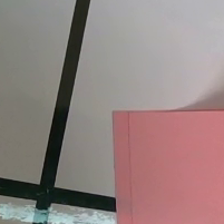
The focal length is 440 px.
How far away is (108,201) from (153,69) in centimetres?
4.0

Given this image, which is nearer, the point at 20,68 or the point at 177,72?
the point at 20,68

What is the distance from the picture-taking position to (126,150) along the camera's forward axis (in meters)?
0.12

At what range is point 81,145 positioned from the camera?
4.54 inches

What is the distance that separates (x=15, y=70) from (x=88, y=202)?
0.125ft

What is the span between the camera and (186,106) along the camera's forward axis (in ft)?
0.45

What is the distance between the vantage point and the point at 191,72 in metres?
0.14

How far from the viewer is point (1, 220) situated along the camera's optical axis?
10.2 centimetres

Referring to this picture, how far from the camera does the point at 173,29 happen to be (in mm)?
134

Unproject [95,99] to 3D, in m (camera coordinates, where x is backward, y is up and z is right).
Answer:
(-0.118, 0.003, -0.004)

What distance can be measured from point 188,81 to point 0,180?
0.214 feet

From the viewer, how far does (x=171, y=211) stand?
130 millimetres

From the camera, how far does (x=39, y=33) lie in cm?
11.1

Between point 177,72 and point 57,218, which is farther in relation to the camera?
point 177,72

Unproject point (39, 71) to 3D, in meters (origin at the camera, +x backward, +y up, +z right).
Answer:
(-0.110, 0.009, -0.017)

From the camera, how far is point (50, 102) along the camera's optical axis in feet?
0.36

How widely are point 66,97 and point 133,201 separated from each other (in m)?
0.04

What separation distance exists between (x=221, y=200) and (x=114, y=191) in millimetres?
39

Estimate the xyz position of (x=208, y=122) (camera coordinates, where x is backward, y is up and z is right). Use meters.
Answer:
(-0.137, -0.003, 0.030)

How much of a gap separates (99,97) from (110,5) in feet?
0.08
